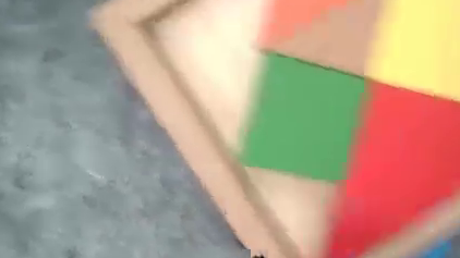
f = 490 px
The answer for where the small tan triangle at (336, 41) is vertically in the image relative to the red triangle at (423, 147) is up.
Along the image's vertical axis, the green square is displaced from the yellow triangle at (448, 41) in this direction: down.
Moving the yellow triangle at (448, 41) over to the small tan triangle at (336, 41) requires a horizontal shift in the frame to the left.
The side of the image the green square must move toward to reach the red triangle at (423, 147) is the right.
